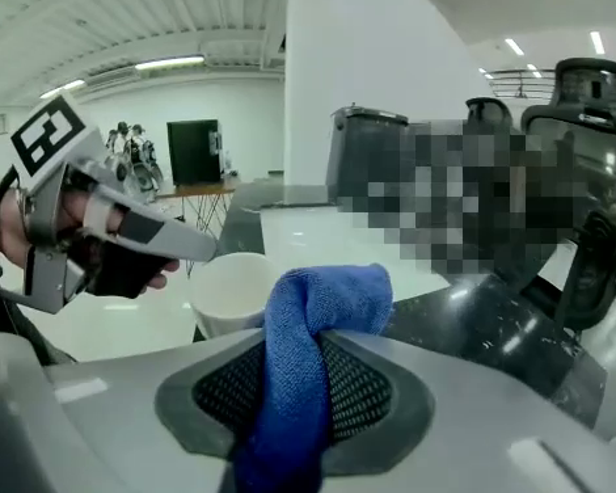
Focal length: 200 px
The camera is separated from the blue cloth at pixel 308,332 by 4 in.
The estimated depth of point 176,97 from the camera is 110 in.
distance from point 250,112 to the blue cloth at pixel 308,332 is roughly 174 in
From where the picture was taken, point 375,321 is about 5 in away.
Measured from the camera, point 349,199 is 29 in away.
